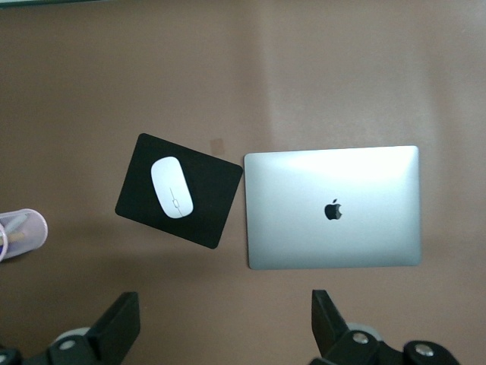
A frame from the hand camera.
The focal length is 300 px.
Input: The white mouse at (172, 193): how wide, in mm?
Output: 56 mm
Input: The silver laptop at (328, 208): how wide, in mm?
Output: 209 mm
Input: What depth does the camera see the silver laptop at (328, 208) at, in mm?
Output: 521 mm
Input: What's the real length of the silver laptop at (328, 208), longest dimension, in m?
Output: 0.302 m
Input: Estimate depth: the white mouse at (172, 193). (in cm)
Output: 52.5 cm
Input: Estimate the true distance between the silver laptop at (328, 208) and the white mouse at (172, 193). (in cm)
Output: 27.8 cm
